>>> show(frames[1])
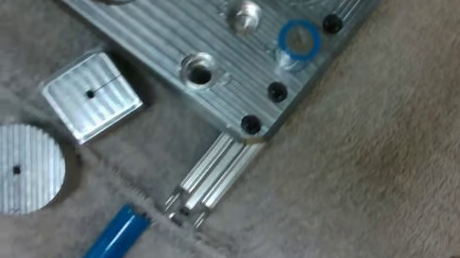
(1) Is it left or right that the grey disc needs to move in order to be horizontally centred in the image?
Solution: right
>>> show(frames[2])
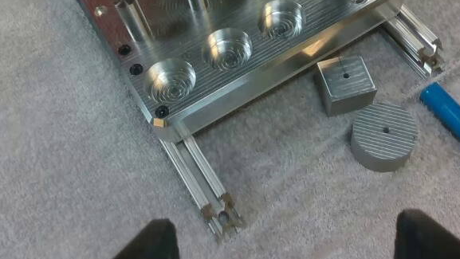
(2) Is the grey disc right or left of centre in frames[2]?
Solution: right
